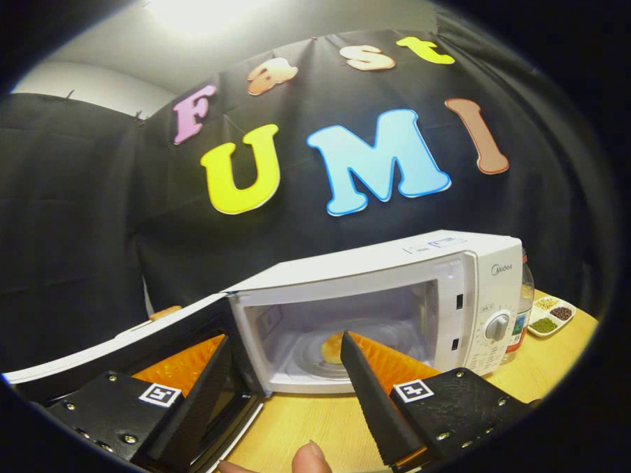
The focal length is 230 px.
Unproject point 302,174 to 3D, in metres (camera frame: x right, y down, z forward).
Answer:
(-0.032, -0.204, 0.629)

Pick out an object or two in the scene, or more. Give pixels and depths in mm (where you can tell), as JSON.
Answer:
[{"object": "clear bottle", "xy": [524, 302]}, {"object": "white microwave", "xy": [391, 266], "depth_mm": 236}, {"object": "wooden table", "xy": [314, 420]}]

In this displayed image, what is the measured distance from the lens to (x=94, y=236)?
0.580 metres

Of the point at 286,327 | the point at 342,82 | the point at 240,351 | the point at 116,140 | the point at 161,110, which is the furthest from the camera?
the point at 161,110

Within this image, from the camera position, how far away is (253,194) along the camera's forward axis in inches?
26.10

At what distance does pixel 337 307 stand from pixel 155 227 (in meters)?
0.764

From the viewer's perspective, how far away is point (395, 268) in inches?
9.19

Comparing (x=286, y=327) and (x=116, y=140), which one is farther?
(x=116, y=140)

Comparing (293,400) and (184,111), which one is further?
(184,111)

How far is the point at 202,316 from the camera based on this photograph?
20.9 cm

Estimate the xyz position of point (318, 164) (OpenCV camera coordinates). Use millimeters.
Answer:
(14, -234, 618)

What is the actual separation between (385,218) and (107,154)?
1212 mm

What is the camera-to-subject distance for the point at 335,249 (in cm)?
60.9

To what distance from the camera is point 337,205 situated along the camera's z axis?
1.977ft

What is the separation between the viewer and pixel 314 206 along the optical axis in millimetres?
622

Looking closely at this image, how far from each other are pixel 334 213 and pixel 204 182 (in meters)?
0.469

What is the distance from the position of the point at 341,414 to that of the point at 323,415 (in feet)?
0.095

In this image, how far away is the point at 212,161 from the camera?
0.707 metres
